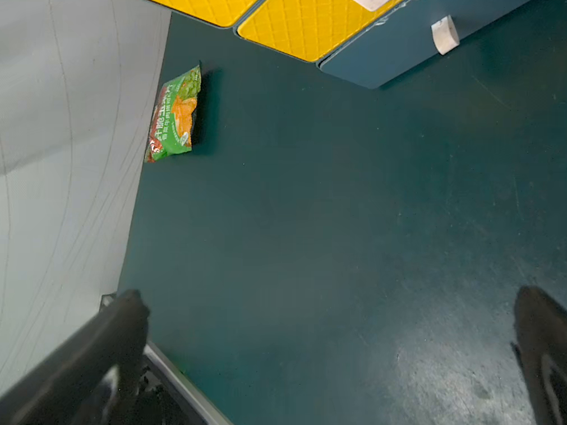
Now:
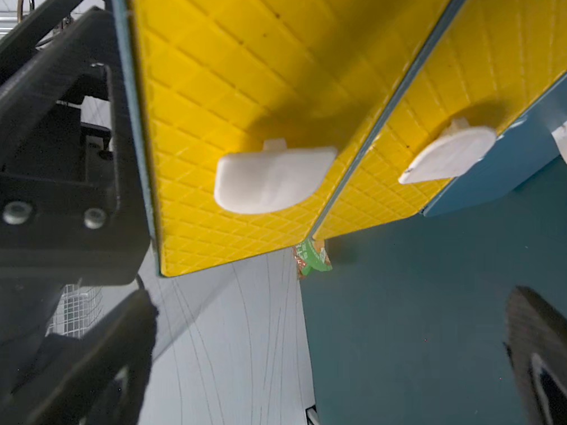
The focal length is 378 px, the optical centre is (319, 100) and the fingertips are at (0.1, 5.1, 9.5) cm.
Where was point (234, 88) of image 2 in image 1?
out of view
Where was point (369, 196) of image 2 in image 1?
[300, 4]
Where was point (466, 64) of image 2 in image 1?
out of view
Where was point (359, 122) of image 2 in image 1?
out of view
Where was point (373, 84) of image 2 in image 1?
out of view
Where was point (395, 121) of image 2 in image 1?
out of view
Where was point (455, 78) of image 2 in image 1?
out of view
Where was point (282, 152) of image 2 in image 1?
out of view
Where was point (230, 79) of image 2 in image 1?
out of view
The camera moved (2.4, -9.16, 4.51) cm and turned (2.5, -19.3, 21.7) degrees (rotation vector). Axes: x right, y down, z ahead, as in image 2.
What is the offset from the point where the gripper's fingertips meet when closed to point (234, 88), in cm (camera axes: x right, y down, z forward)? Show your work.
Same point in image 1: out of view, so can't triangulate
Depth ~ 9.2 cm
Right of the camera = (x - centre x) * depth / focal length = (234 - 319) * 9.2 / 378 = -2.1 cm
Down from the camera = (y - centre y) * depth / focal length = (88 - 100) * 9.2 / 378 = -0.3 cm
Offset = (right, down, depth) - fingertips = (-2.1, -0.3, 9.2) - (0.1, 5.1, 9.5) = (-2.2, -5.4, -0.3) cm
Is that point where the fingertips would close? no
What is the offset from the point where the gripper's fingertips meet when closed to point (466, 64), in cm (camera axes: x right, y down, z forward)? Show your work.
Same point in image 1: out of view, so can't triangulate
Depth ~ 11.5 cm
Right of the camera = (x - centre x) * depth / focal length = (466 - 319) * 11.5 / 378 = 4.5 cm
Down from the camera = (y - centre y) * depth / focal length = (64 - 100) * 11.5 / 378 = -1.1 cm
Offset = (right, down, depth) - fingertips = (4.5, -1.1, 11.5) - (0.1, 5.1, 9.5) = (4.4, -6.2, 2.0) cm
Is that point where the fingertips would close? no
